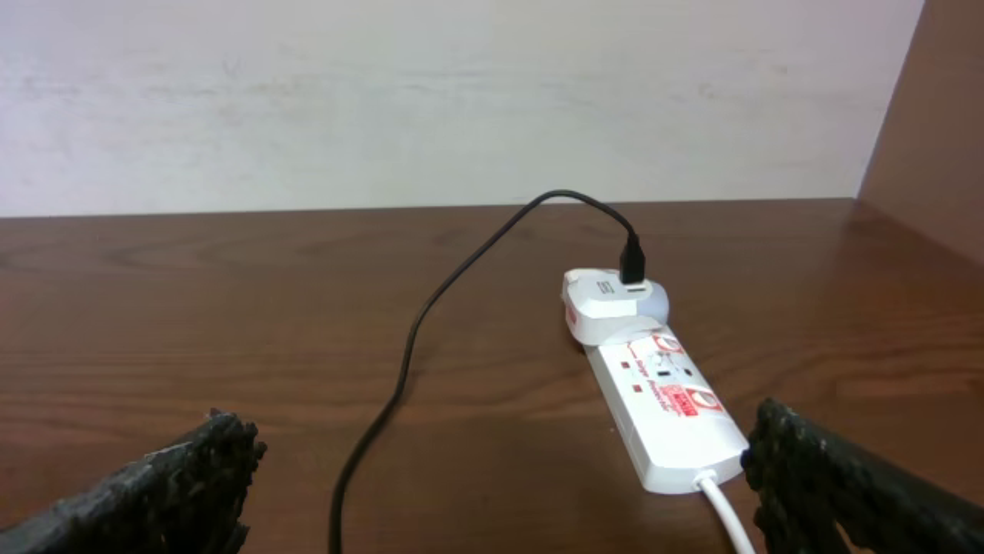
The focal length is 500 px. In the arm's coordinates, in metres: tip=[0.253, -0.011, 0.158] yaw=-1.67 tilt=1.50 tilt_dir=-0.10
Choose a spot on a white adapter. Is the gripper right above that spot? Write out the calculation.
White adapter: at (681, 433)
Where the gripper would land: below the image
Gap right in the image ≈ 0.108 m
Gap up in the image ≈ 0.137 m
Image right, in the arm's axes = (cos(yaw), sin(yaw)) = (cos(-1.67), sin(-1.67)) = (-0.099, -0.995)
Image up, in the arm's axes = (-sin(yaw), cos(yaw)) = (0.995, -0.099)
Move = gap right × image right + gap up × image up = 0.108 × (-0.099, -0.995) + 0.137 × (0.995, -0.099) = (0.126, -0.121) m
New position = tip + move = (0.253, -0.011) + (0.126, -0.121) = (0.379, -0.132) m
Distance to move = √(0.126² + (-0.121)²) = 0.175 m
Lined up (within 0.02 m)? 0.175 ≥ 0.02, so no
